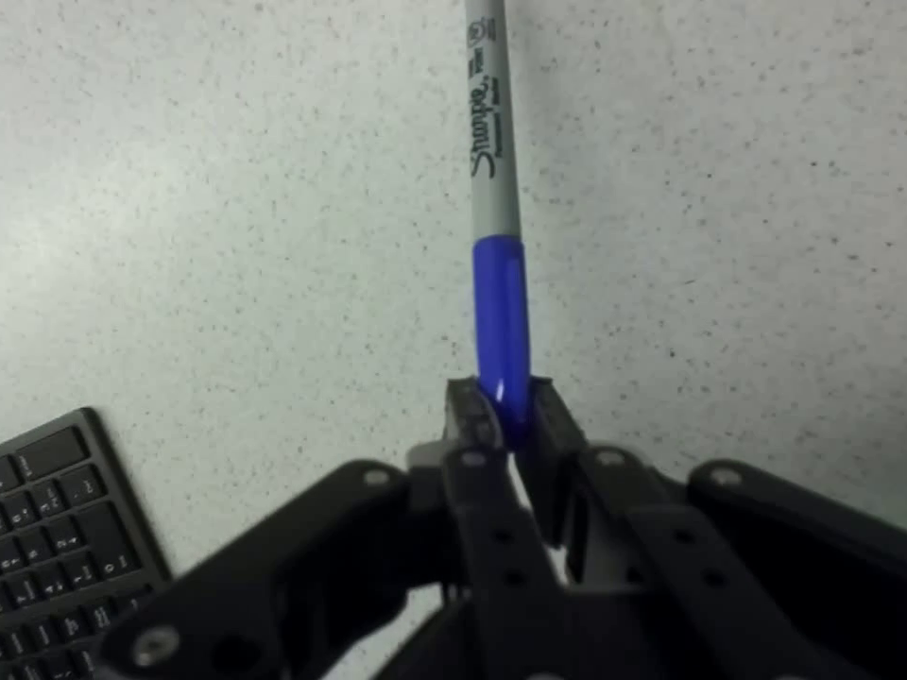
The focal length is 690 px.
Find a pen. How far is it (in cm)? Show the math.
Pixel: (500, 272)
Edge pixels: (472, 221), (518, 218)
Size in pixels = √((518 - 472)² + (221 - 218)²) = 46 px
Physical size ≈ 1.1 cm
Distance = focal length · physical size / size in pixels = 690 · 1.1 / 46 = 16.5 cm
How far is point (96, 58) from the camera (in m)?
0.272
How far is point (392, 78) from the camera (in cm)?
22.9
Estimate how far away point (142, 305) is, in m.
0.290
